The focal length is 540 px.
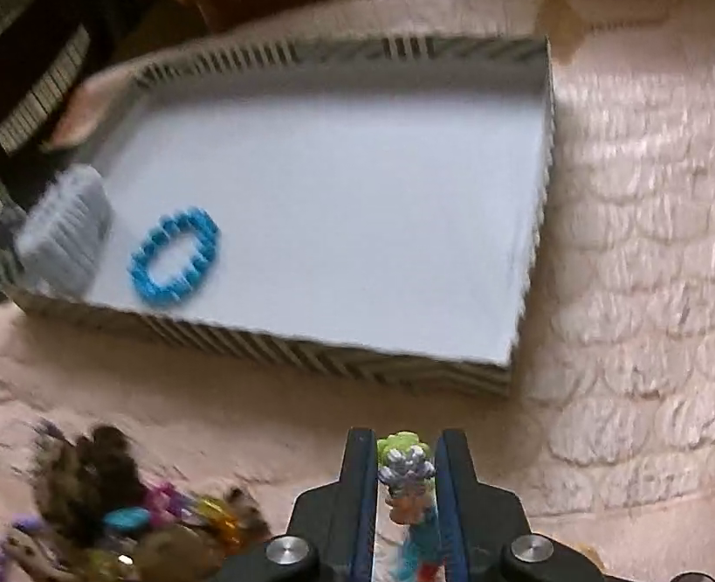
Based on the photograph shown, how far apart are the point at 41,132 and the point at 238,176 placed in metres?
0.393

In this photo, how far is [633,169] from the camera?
26.5cm

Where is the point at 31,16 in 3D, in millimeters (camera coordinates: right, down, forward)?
(-388, -322, 489)

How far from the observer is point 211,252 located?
0.973ft

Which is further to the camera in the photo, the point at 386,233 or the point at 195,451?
the point at 386,233

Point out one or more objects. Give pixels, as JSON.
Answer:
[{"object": "colourful bead strand", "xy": [412, 519]}, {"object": "tray", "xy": [530, 213]}]

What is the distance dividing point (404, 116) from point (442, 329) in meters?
0.154

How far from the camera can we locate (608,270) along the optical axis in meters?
0.236

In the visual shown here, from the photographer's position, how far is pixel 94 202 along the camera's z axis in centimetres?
32.3

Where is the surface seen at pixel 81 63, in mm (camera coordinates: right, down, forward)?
(-387, -315, 631)

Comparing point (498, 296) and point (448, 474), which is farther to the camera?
point (498, 296)

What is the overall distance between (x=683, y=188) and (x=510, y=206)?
0.328 feet

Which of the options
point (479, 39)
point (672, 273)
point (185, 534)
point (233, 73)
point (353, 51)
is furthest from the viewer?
point (233, 73)

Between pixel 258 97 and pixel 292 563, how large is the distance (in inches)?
14.22

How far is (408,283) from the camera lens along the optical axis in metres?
0.257

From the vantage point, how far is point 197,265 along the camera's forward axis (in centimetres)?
29.0

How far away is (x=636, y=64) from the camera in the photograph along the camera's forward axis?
0.315 meters

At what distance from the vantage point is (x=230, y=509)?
204 millimetres
